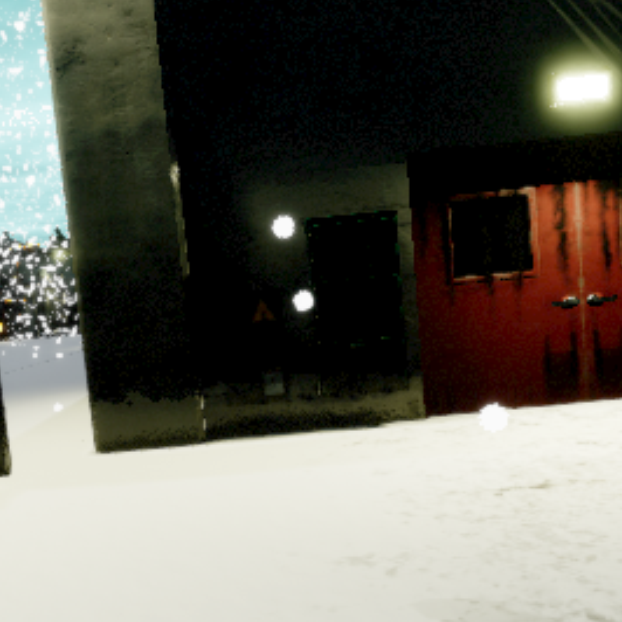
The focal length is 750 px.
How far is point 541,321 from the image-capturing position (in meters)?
7.10

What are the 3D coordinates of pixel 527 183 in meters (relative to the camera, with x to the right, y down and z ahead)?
(1.89, -1.08, 7.07)

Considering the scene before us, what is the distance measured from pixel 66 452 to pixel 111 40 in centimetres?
362

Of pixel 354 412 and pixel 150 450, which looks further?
pixel 354 412

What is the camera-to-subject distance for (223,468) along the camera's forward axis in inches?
214

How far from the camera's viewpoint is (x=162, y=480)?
5.20m

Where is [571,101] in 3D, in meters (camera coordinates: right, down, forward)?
(2.17, -1.72, 6.86)

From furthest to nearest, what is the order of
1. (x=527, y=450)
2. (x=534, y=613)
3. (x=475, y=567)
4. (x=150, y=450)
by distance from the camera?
1. (x=150, y=450)
2. (x=527, y=450)
3. (x=475, y=567)
4. (x=534, y=613)

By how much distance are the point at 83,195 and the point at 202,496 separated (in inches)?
121

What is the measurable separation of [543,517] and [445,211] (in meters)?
3.71

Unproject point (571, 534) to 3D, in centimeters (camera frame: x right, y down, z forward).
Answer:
(119, 105, 351)

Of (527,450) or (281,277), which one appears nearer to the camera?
(527,450)

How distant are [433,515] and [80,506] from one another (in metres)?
2.25

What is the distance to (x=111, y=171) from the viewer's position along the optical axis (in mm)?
6420

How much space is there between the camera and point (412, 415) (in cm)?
689

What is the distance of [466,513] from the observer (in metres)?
3.96

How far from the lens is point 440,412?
23.0ft

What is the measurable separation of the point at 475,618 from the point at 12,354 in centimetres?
3902

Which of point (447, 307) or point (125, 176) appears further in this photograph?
point (447, 307)

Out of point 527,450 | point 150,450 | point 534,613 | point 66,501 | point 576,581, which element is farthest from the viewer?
point 150,450

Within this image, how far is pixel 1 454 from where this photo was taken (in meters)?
5.74

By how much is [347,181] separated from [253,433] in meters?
2.40

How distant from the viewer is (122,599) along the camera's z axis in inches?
120
